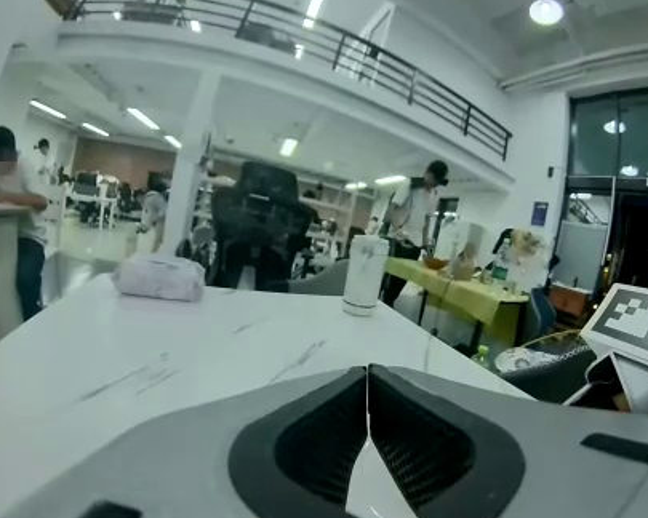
Input: How far are the point at x=221, y=75 and the point at x=255, y=107 from each other?
A. 0.55 m
B. 0.88 m
C. 0.35 m
Output: B
Input: Can you measure the point at x=495, y=315 to the point at x=186, y=131?
A. 3.29 m
B. 6.54 m
C. 1.65 m
D. 0.83 m
Output: A
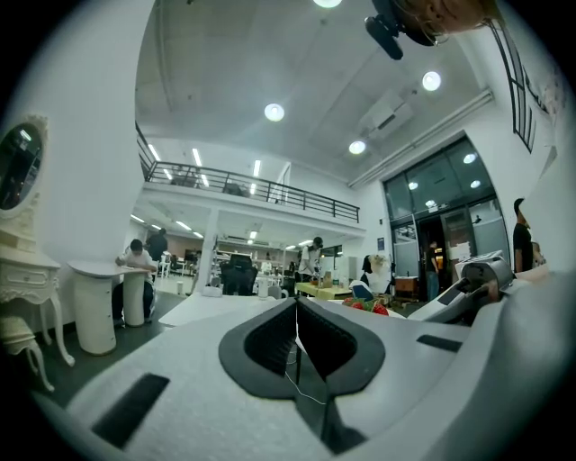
Input: How far are the point at x=211, y=236 and the point at x=414, y=212 from each other?
A. 13.27 m
B. 3.08 m
C. 6.39 m
D. 27.55 m
Output: C
Input: Can you measure the point at x=220, y=115 to the point at x=204, y=299?
A. 17.38 m
B. 5.38 m
C. 7.95 m
D. 11.76 m
Output: B
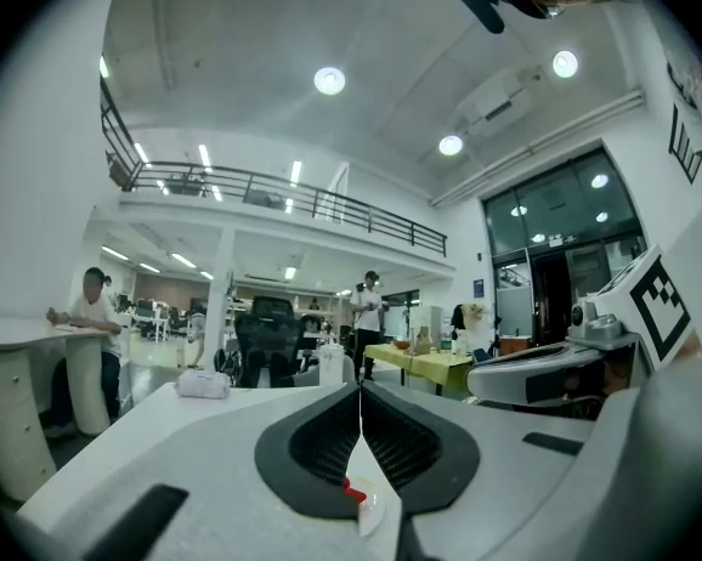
Input: How far are the point at x=219, y=313 and the point at x=322, y=289 from each other?
A. 0.93 m
B. 1.94 m
Output: B
Input: Can you measure the point at x=498, y=335 to the point at x=439, y=227?
A. 6.18 m
B. 3.64 m
C. 10.49 m
D. 2.14 m
Output: B
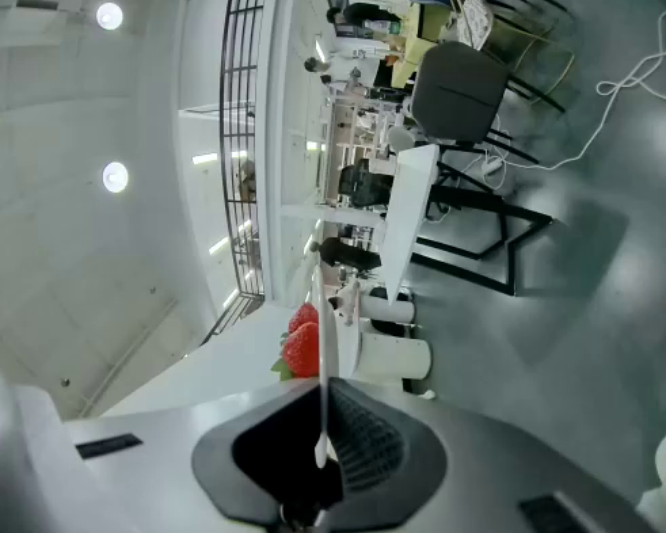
Input: How far are the point at x=460, y=292 and the point at x=263, y=278 from each other?
A. 1.37 m
B. 0.77 m
C. 2.43 m
D. 4.32 m
Output: D
Input: Can you measure the point at x=296, y=224 to the point at x=189, y=231?
A. 1.67 m
B. 3.00 m
Output: B
